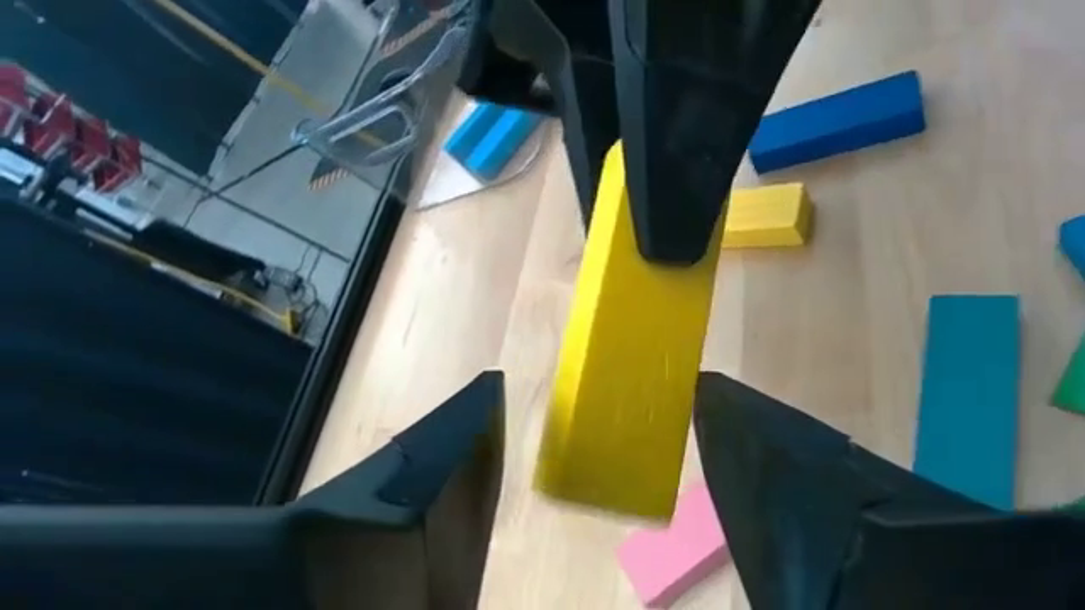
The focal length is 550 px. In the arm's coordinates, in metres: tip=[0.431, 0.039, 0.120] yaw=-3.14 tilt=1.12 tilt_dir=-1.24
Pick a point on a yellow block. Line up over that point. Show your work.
Yellow block: pixel (612, 449)
Spot straight below the gripper: (597, 405)
Offset right in the image ≈ 0.003 m
Offset up in the image ≈ -0.011 m
Image right, in the arm's axes = (cos(yaw), sin(yaw)) = (cos(-3.14), sin(-3.14)) = (-1.000, -0.002)
Image up, in the arm's axes = (-sin(yaw), cos(yaw)) = (0.002, -1.000)
Move = offset right × image right + offset up × image up = 0.003 × (-1.000, -0.002) + (-0.011) × (0.002, -1.000) = (-0.003, 0.011) m
Target = tip + move = (0.431, 0.039) + (-0.003, 0.011) = (0.428, 0.050) m
Distance to move = √((-0.003)² + 0.011²) = 0.011 m
Lined up to begin with (within 0.02 m)? 0.011 < 0.02, so yes
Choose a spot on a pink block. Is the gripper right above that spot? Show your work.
Pink block: pixel (672, 556)
Spot straight below the gripper: (597, 405)
Offset right in the image ≈ -0.033 m (measured in the arm's xy plane; from this camera angle, the point appears right of the landing spot)
Offset up in the image ≈ -0.001 m
Image right, in the arm's axes = (cos(yaw), sin(yaw)) = (cos(-3.14), sin(-3.14)) = (-1.000, -0.002)
Image up, in the arm's axes = (-sin(yaw), cos(yaw)) = (0.002, -1.000)
Move = offset right × image right + offset up × image up = -0.033 × (-1.000, -0.002) + (-0.001) × (0.002, -1.000) = (0.033, 0.001) m
Target = tip + move = (0.431, 0.039) + (0.033, 0.001) = (0.464, 0.040) m
Distance to move = √(0.033² + 0.001²) = 0.033 m
Lined up (within 0.02 m)? 0.033 ≥ 0.02, so no
